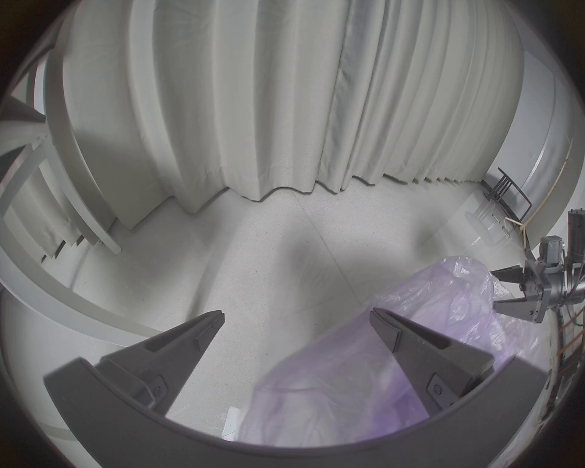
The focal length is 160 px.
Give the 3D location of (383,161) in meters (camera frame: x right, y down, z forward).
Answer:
(0.374, -0.300, 0.555)

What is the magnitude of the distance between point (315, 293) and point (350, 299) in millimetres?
85

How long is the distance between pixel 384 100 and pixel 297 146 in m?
0.371

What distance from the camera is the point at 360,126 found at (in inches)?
15.33

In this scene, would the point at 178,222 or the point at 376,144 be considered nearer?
the point at 178,222

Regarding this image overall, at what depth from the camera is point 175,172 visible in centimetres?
32.5

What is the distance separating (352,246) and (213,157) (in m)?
0.480

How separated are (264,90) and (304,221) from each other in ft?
1.176

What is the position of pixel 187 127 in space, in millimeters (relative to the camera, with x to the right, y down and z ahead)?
(-246, -252, 285)

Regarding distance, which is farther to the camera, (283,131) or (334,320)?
(283,131)

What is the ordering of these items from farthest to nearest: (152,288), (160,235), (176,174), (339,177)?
(339,177) → (160,235) → (176,174) → (152,288)

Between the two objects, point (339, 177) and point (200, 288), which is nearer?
point (200, 288)

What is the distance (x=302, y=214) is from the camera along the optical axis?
493 mm

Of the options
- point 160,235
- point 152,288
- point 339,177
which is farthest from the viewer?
point 339,177

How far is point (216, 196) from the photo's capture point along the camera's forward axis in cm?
50.4

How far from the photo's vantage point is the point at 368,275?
0.378 metres

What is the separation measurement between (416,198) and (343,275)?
0.647m

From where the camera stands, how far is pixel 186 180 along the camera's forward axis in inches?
13.95

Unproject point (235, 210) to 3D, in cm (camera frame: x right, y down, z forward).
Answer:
(-17.8, -7.5, 47.2)

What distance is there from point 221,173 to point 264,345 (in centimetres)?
49.0

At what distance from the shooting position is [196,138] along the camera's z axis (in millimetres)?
324

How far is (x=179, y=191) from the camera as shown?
37.5 cm

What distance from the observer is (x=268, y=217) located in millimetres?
469
